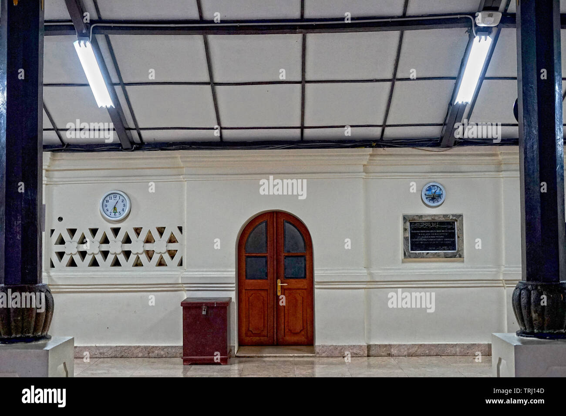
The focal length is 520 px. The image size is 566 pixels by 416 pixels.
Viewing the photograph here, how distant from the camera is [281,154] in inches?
312

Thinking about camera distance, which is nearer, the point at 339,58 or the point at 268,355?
the point at 339,58

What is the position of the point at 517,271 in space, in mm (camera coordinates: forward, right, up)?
(7898, 3550, -961)

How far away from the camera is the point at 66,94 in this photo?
279 inches

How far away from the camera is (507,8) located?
5957 mm

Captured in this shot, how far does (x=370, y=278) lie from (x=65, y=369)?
4.81m

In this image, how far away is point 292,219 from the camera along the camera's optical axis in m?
8.34

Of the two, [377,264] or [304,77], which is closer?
[304,77]

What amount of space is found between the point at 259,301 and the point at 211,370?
147cm

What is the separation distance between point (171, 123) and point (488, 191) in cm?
496

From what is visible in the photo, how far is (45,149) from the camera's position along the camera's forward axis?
8.02 m

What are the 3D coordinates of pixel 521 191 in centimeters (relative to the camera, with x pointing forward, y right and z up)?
(460, 211, 15)

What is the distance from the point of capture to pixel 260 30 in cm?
611

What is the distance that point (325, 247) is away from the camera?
26.3 feet

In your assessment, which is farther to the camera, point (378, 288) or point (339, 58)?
point (378, 288)

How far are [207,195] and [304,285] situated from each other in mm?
2103

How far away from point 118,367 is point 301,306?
2.86m

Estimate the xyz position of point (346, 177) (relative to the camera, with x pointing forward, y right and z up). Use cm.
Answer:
(805, 99, 47)

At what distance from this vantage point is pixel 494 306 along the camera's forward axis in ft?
26.1

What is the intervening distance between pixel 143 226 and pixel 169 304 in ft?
4.15

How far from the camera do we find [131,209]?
813 cm
